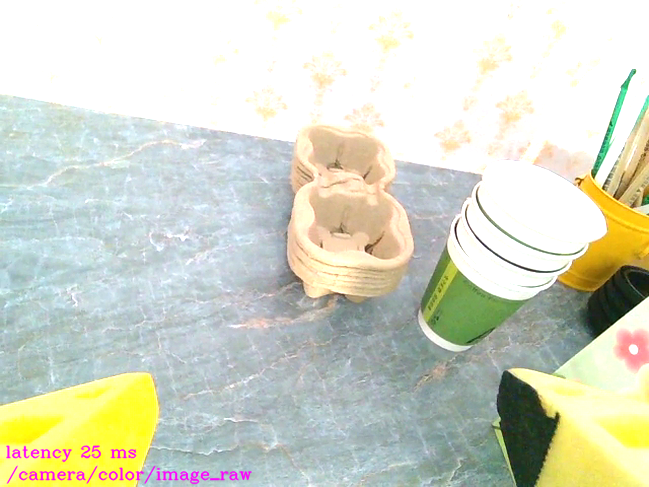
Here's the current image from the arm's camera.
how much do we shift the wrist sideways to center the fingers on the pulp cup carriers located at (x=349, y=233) right by 2.4 cm
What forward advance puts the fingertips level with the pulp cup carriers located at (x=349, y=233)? roughly 29.2 cm
